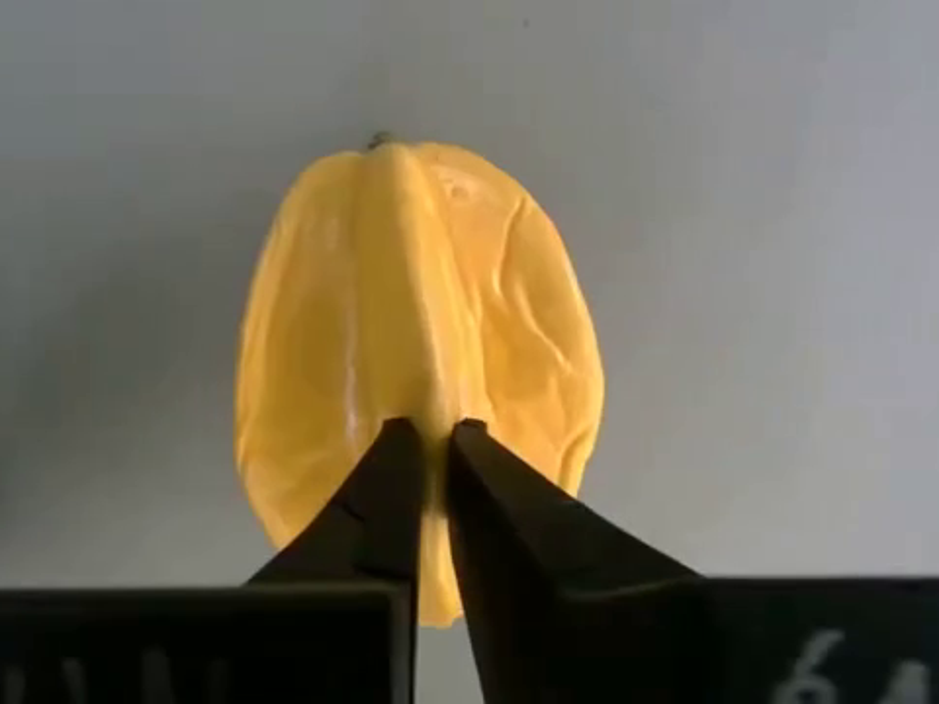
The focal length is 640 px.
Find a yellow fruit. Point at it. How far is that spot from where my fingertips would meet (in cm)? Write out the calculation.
Where the fingertips would meet: pixel (447, 454), depth ~ 10.9 cm
Yellow fruit: pixel (419, 335), depth ~ 10.4 cm
Forward = object depth - fingertip depth = 10.4 - 10.9 = -0.5 cm
Right of the fingertips ~ -0.5 cm
Down from the fingertips ~ -2.0 cm
Distance = sqrt(forward**2 + right**2 + down**2) = sqrt((-0.5)**2 + (-0.5)**2 + (-2.0)**2) = 2.1 cm
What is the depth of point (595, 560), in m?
0.062
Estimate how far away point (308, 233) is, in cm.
11.8
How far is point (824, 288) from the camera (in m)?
0.166
